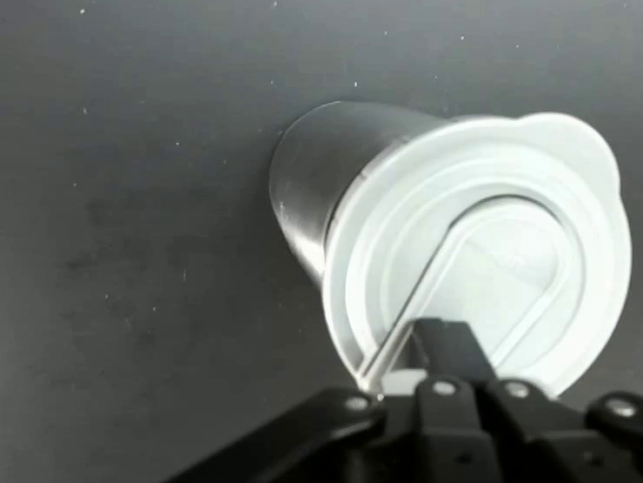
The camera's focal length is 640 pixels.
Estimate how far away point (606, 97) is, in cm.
41.2
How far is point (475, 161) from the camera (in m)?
0.167
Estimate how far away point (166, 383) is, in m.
0.424
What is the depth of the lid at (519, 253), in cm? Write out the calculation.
Physical size: about 8.6 cm
Opposite edges: (326, 246), (630, 257)
Size in the image = sqrt((630 - 326)^2 + (257 - 246)^2) = 304 px
Depth = focal length * physical size / size in the image = 640 * 8.6 / 304 = 18.1 cm
